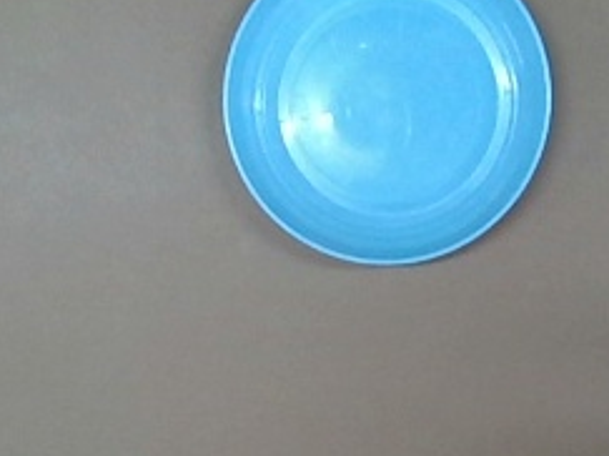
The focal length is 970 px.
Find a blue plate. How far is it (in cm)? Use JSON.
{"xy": [387, 86], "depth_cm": 60.8}
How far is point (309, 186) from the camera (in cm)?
61.5
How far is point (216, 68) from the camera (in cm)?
61.7
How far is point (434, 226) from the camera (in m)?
0.611
